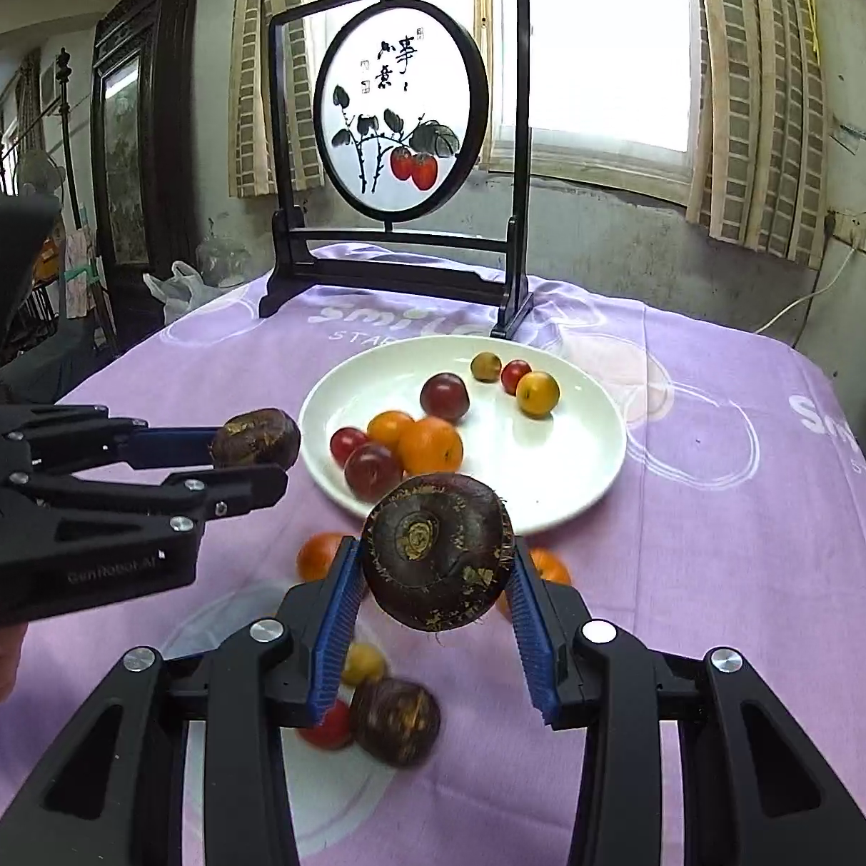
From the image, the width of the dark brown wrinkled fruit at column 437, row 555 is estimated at 3.9 cm.
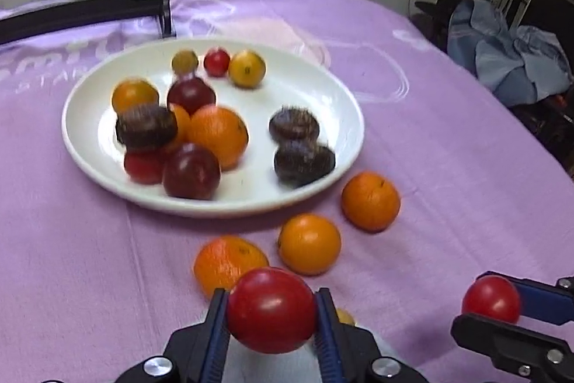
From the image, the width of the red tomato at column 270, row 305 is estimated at 2.8 cm.
